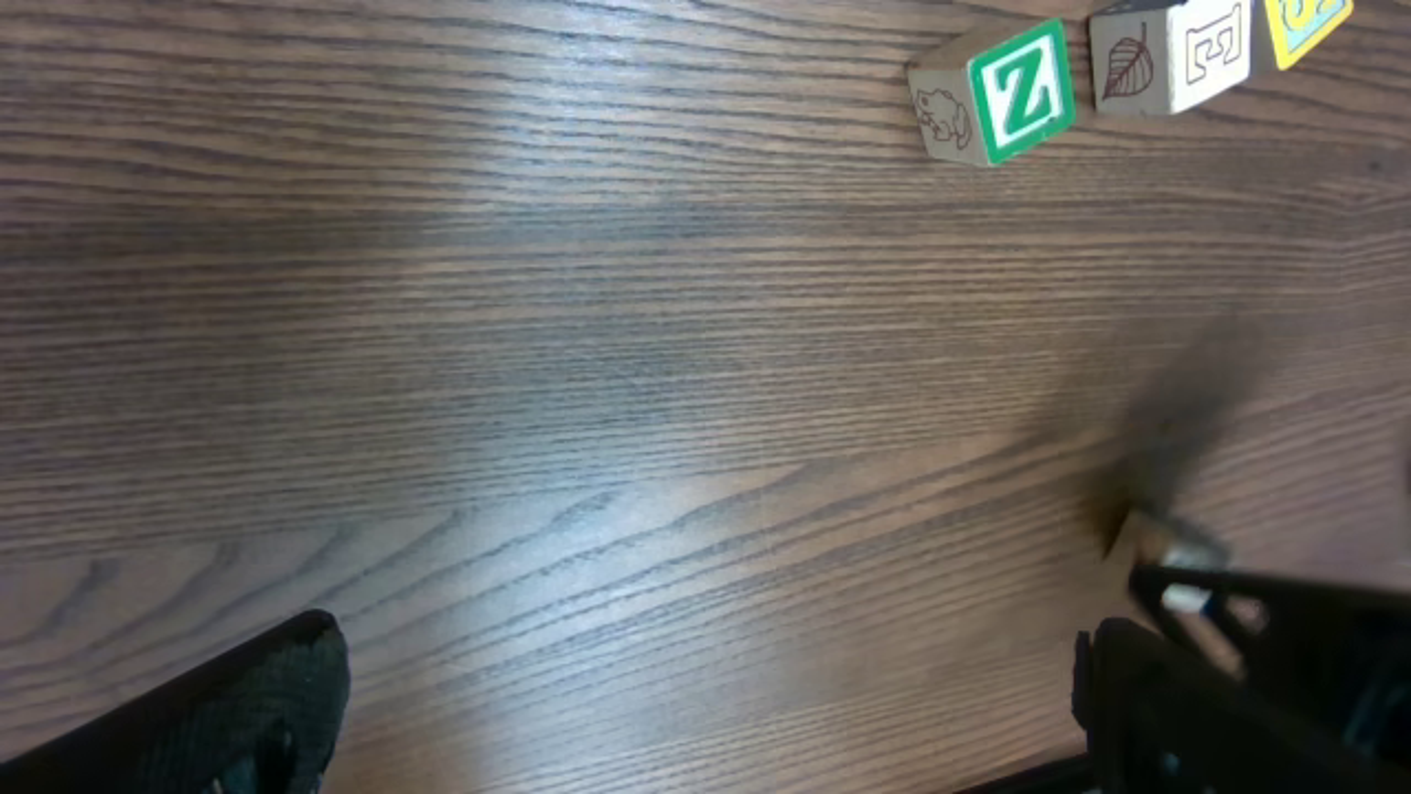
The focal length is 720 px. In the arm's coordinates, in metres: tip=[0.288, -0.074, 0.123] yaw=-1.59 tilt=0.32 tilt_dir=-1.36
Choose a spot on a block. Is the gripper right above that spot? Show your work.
Block: pixel (993, 87)
Where the gripper would land: (568, 348)
Error right in the image: about 0.113 m
Error up in the image: about 0.074 m
Image right, in the arm's axes = (cos(yaw), sin(yaw)) = (cos(-1.59), sin(-1.59)) = (-0.019, -1.000)
Image up, in the arm's axes = (-sin(yaw), cos(yaw)) = (1.000, -0.019)
Move = error right * image right + error up * image up = 0.113 * (-0.019, -1.000) + 0.074 * (1.000, -0.019) = (0.072, -0.114) m
Goal = tip + move = (0.288, -0.074) + (0.072, -0.114) = (0.360, -0.188) m
Distance to move = sqrt(0.072^2 + (-0.114)^2) = 0.135 m
Lined up (within 0.02 m)? 0.135 >= 0.02, so no
